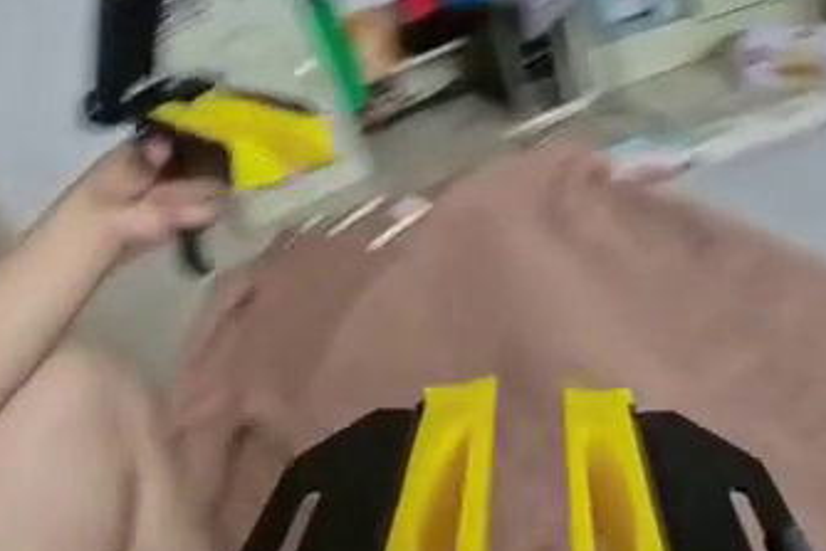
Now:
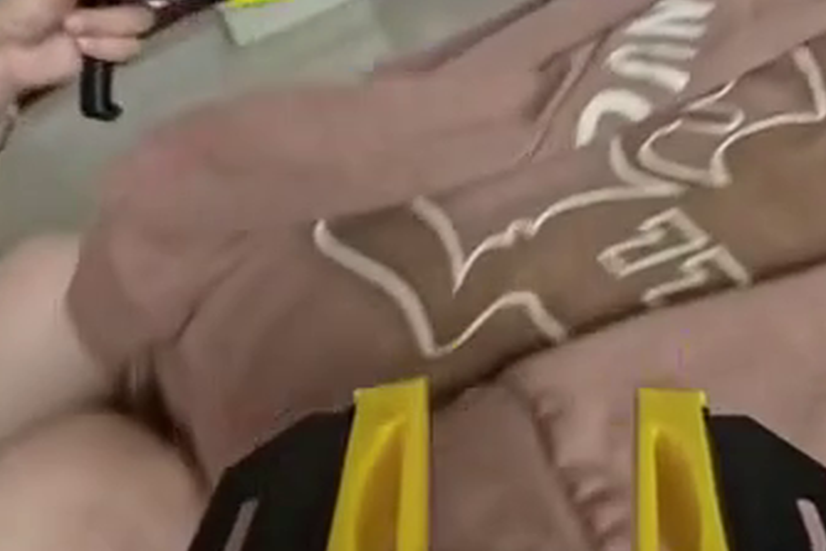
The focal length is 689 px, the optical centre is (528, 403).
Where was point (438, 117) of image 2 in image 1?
[450, 259]
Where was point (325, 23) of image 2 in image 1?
[339, 199]
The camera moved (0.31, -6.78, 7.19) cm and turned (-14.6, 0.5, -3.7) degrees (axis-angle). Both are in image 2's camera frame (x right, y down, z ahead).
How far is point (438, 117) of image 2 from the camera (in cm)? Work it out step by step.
Match in image 1: (450, 259)
Lens distortion: too large to triangulate
Estimated depth ~ 44.1 cm
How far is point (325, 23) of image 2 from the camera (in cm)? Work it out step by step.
Match in image 1: (339, 199)
Lens distortion: too large to triangulate
Estimated depth ~ 192.6 cm
